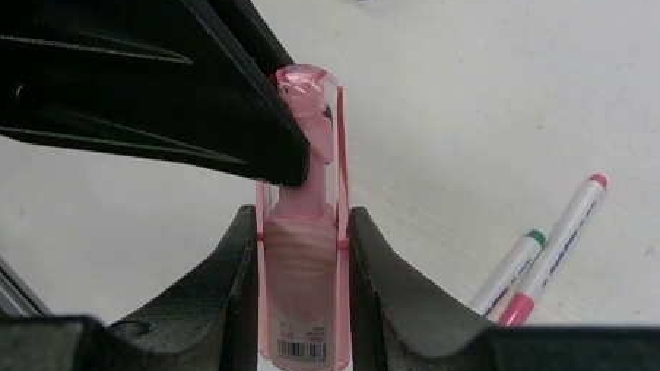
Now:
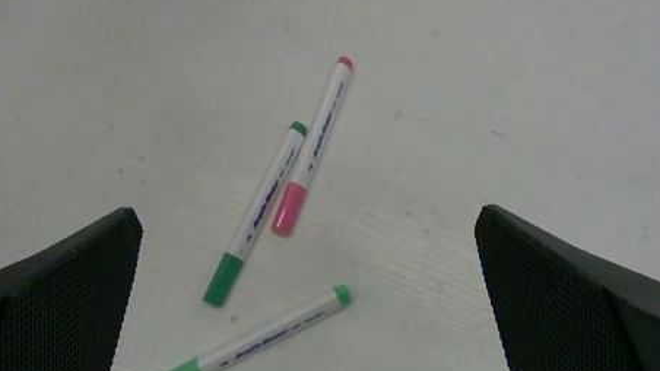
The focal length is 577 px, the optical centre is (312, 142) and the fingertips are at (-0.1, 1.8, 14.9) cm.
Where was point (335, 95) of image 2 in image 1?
[584, 214]
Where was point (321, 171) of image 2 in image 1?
[554, 287]
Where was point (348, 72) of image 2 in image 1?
[601, 191]
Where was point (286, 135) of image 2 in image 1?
[524, 242]
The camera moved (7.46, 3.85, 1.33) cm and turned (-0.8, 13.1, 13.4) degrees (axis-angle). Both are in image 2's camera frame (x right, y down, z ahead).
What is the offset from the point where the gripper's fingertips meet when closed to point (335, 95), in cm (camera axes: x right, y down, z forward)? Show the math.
In image 1: (584, 214)
Lens distortion: small
Without the rotation = (584, 214) rotated by (0.8, -13.1, -13.4) degrees = (444, 155)
Shift in x = 444 - 335 = 109 px
Pixels from centre = 444 - 312 = 132 px
Depth = (focal length * move right - pixels from centre * move ahead) / shift = (577 * 7.46 - 132 * 1.33) / 109 = (4304.42 - 175.56) / 109 = 4128.86 / 109 = 37.9 cm
Right of the camera = (x - centre x) * depth / focal length = (335 - 312) * 37.9 / 577 = 1.5 cm
Down from the camera = (y - centre y) * depth / focal length = (95 - 142) * 37.9 / 577 = -3.1 cm
Offset = (right, down, depth) - fingertips = (1.5, -3.1, 37.9) - (-0.1, 1.8, 14.9) = (1.6, -4.9, 23.0) cm
Would the fingertips close on that exact spot? no
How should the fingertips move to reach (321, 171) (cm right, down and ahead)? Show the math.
In image 1: (554, 287)
Lens distortion: small
Without the rotation = (554, 287) rotated by (0.8, -13.1, -13.4) degrees = (434, 228)
Shift in x = 434 - 321 = 113 px
Pixels from centre = 434 - 312 = 122 px
Depth = (focal length * move right - pixels from centre * move ahead) / shift = (577 * 7.46 - 122 * 1.33) / 113 = (4304.42 - 162.26) / 113 = 4142.16 / 113 = 36.7 cm
Right of the camera = (x - centre x) * depth / focal length = (321 - 312) * 36.7 / 577 = 0.6 cm
Down from the camera = (y - centre y) * depth / focal length = (171 - 142) * 36.7 / 577 = 1.8 cm
Offset = (right, down, depth) - fingertips = (0.6, 1.8, 36.7) - (-0.1, 1.8, 14.9) = (0.7, 0.0, 21.8) cm
Would the fingertips close on that exact spot? no
